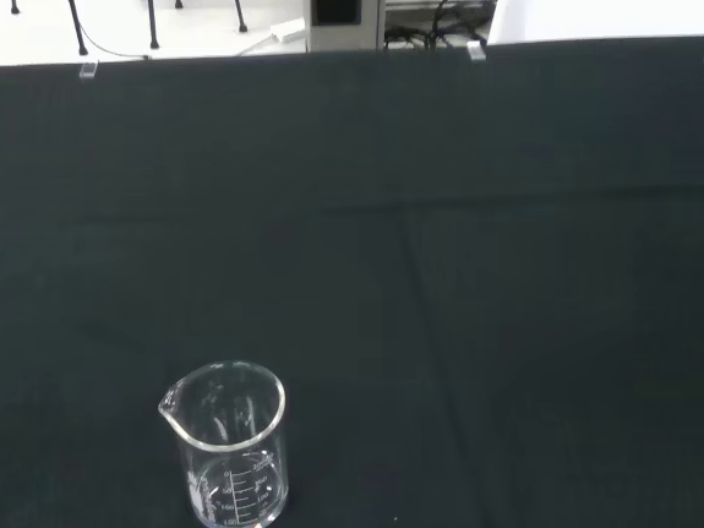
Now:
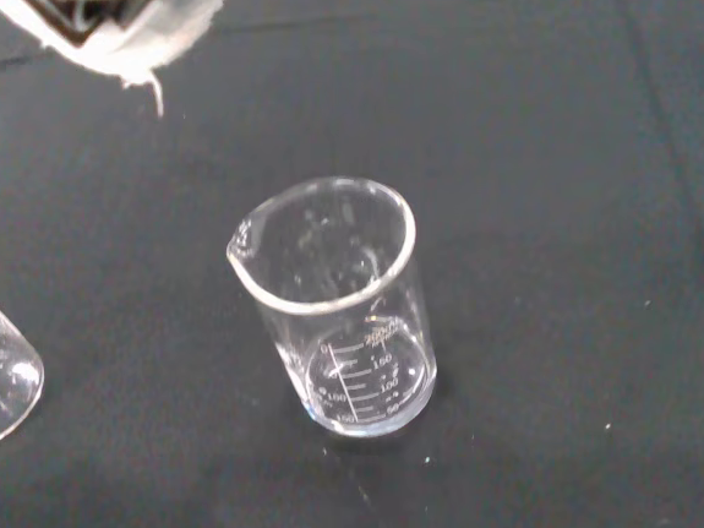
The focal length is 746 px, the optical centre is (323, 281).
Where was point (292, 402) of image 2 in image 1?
[187, 513]
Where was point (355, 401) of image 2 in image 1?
[239, 509]
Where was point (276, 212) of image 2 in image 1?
[192, 383]
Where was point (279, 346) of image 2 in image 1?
[189, 472]
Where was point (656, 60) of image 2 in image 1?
[419, 273]
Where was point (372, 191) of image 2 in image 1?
[258, 371]
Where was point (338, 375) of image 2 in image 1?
[232, 491]
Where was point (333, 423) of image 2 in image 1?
[219, 526]
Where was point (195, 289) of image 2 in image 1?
[102, 430]
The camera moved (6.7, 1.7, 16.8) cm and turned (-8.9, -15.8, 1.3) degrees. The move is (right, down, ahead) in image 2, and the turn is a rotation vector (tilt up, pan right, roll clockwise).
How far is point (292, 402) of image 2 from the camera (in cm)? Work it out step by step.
Match in image 1: (187, 513)
Lens distortion: small
Without the rotation = (187, 513) rotated by (8.9, 15.8, -1.3) degrees = (400, 389)
Parallax in x = 400 - 292 = 108 px
Pixels from centre = 400 - 323 = 77 px
Depth = (focal length * move right - pixels from centre * move ahead) / parallax = (746 * 6.7 - 77 * 16.8) / 108 = (4998.2 - 1293.6) / 108 = 3704.6 / 108 = 34.3 cm
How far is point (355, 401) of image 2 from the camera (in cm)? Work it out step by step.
Match in image 1: (239, 509)
Lens distortion: small
Without the rotation = (239, 509) rotated by (8.9, 15.8, -1.3) degrees = (450, 387)
Parallax in x = 450 - 355 = 95 px
Pixels from centre = 450 - 323 = 127 px
Depth = (focal length * move right - pixels from centre * move ahead) / parallax = (746 * 6.7 - 127 * 16.8) / 95 = (4998.2 - 2133.6) / 95 = 2864.6 / 95 = 30.2 cm
